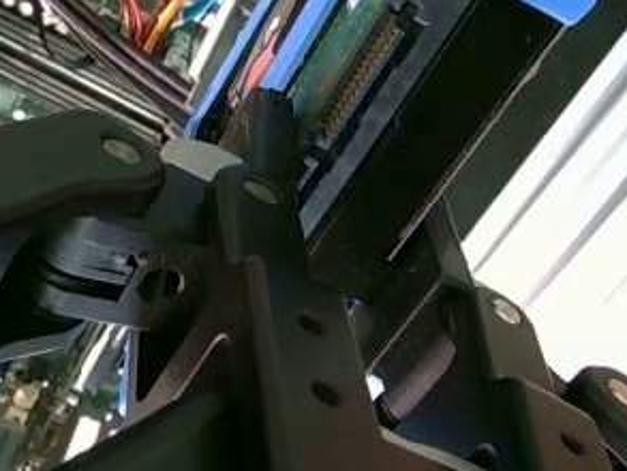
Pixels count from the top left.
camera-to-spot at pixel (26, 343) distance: 4 inches
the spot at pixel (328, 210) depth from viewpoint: 5 inches
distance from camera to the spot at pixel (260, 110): 6 inches
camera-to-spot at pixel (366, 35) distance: 5 inches
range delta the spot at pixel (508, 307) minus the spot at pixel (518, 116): -5 inches
